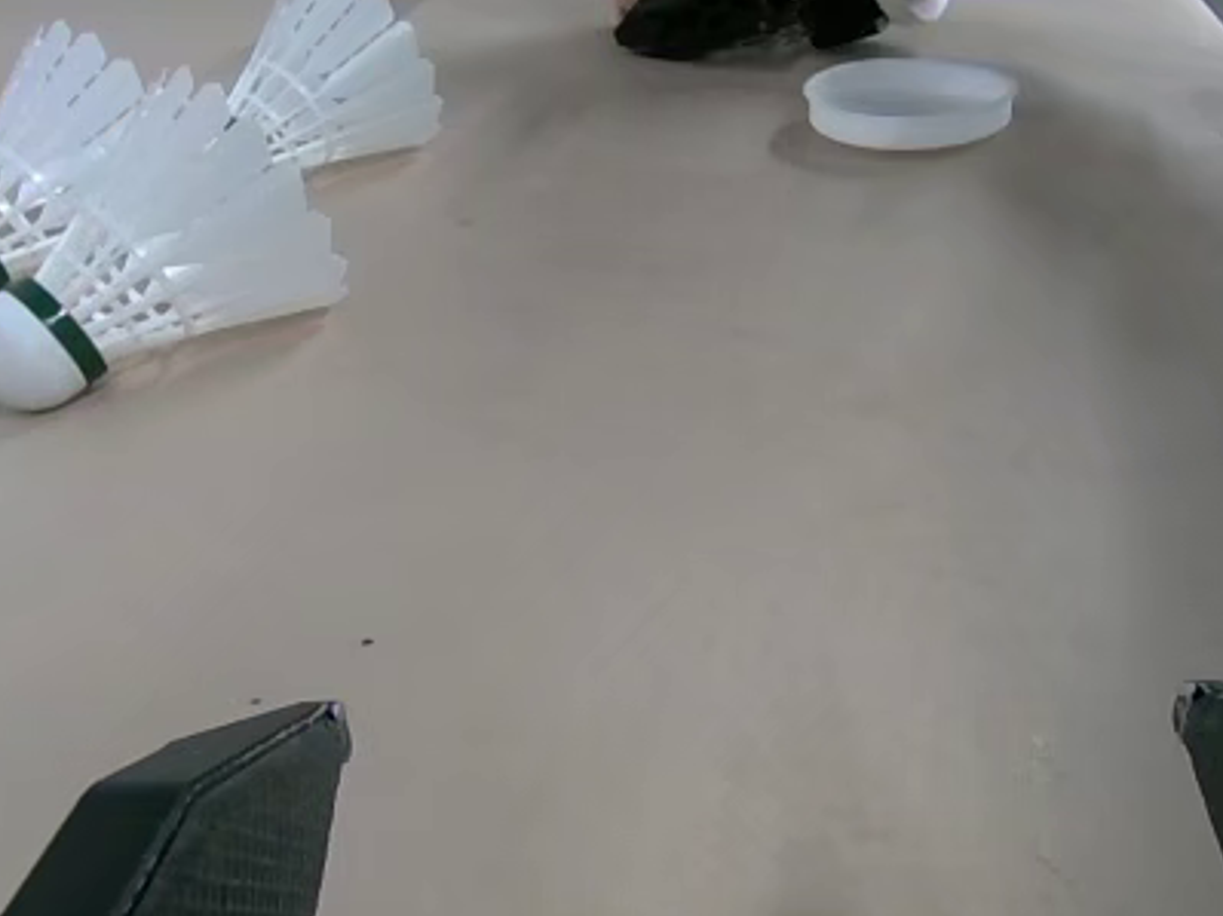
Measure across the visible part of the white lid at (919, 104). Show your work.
Real span ≈ 6.3 cm
Edges: (810, 104), (1009, 104)
Apparent span = 1009 − 810 = 199 px
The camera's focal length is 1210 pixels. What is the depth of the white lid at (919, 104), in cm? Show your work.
Distance from the camera = focal length × real span ÷ apparent span = 1210 × 6.3 ÷ 199 = 38.3 cm
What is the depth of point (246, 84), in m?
0.35
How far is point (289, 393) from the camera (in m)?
0.27
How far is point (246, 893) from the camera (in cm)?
8.0
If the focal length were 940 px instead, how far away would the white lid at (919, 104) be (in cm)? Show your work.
Distance from the camera = focal length × real span ÷ apparent span = 940 × 6.3 ÷ 199 = 29.8 cm
